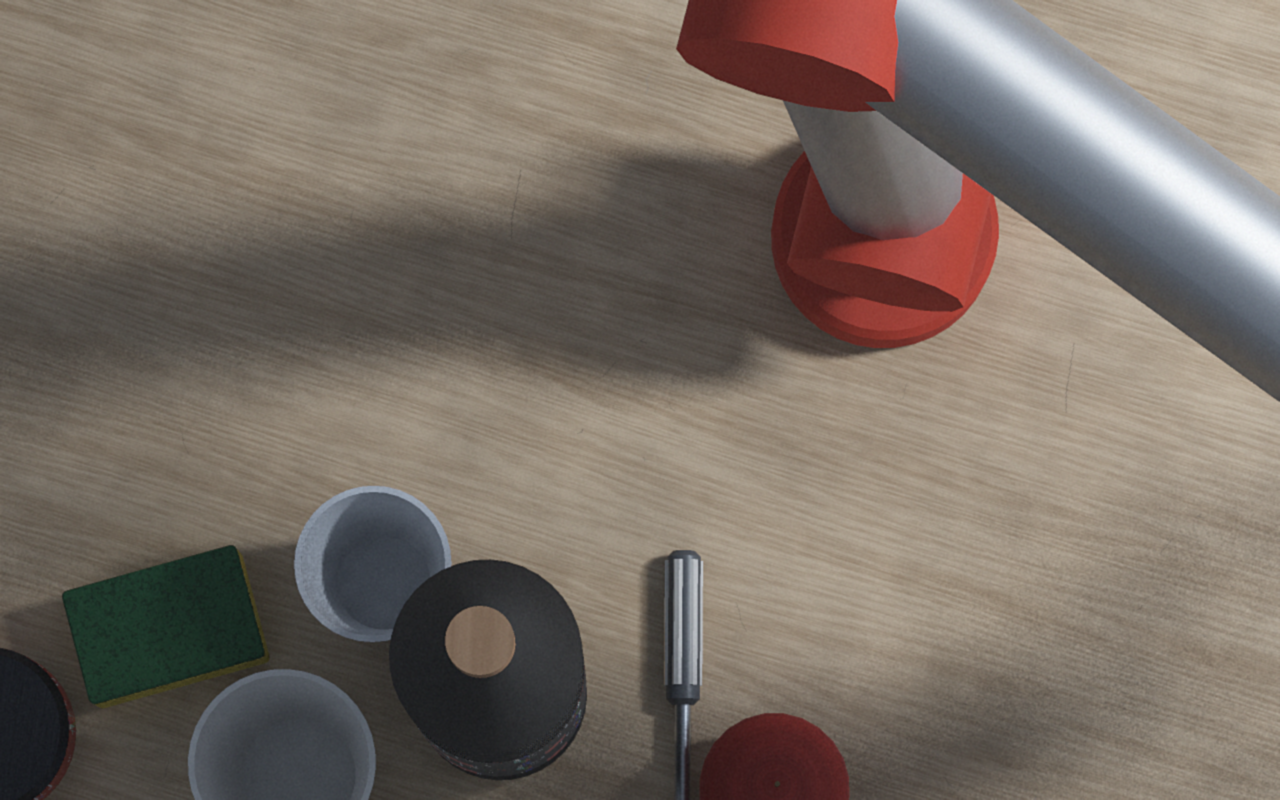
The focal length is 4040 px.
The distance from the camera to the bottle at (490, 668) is 175 cm.
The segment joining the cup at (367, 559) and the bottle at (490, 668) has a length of 33 cm.
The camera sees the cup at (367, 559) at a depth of 207 cm.
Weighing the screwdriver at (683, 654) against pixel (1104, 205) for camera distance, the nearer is pixel (1104, 205).
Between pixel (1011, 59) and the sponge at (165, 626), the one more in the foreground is pixel (1011, 59).
